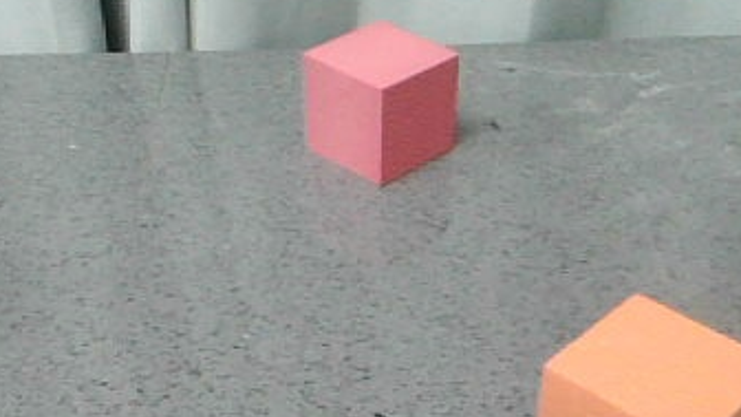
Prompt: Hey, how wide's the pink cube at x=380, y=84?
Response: Maybe 8.2 centimeters.

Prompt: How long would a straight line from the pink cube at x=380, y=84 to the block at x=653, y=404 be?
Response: 25.9 centimeters

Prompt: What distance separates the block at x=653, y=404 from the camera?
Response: About 37.1 centimeters from the camera.

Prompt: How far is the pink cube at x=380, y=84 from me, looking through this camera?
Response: Close to 56.5 centimeters.

